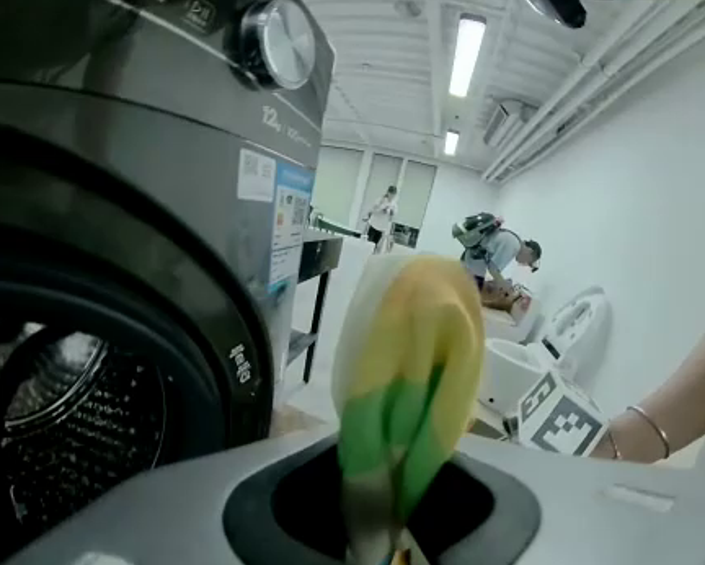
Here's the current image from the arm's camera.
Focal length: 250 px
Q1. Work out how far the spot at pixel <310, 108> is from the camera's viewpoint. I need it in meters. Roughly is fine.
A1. Its depth is about 0.20 m.

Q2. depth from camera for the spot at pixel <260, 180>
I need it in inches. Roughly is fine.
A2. Maybe 7 in.

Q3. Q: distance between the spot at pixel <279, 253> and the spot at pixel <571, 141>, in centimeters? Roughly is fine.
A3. About 331 cm, straight-line.

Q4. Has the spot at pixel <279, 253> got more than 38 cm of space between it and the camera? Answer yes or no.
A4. No

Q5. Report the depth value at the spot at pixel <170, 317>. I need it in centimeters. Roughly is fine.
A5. Close to 14 cm.

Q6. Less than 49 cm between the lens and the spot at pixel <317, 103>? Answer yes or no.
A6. Yes

